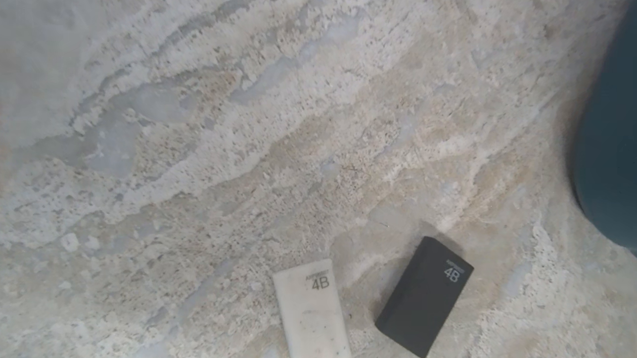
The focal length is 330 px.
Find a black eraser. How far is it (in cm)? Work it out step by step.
Location: (422, 300)
Edge pixels: (398, 343), (450, 251)
Size in the image = √((450 - 398)² + (343 - 251)²) = 106 px
Real size ≈ 4.3 cm
Distance from the camera = focal length · real size / size in the image = 330 · 4.3 / 106 = 13.4 cm
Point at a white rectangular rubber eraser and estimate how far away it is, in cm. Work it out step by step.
Location: (306, 292)
Edge pixels: (284, 329), (342, 317)
Size in the image = √((342 - 284)² + (329 - 317)²) = 59 px
Real size ≈ 2.4 cm
Distance from the camera = focal length · real size / size in the image = 330 · 2.4 / 59 = 13.4 cm
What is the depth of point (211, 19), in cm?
13.2
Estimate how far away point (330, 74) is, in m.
0.14
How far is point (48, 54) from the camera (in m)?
0.12
